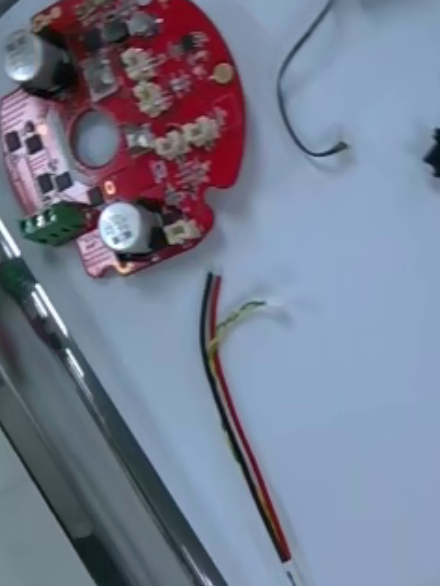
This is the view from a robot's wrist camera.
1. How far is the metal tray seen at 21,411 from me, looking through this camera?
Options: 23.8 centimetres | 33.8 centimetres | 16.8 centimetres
23.8 centimetres
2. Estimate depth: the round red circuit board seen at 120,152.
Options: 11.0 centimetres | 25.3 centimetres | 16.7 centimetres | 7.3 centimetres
25.3 centimetres
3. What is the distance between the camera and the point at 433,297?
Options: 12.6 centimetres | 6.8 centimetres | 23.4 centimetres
23.4 centimetres
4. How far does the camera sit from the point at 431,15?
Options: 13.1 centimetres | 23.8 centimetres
23.8 centimetres
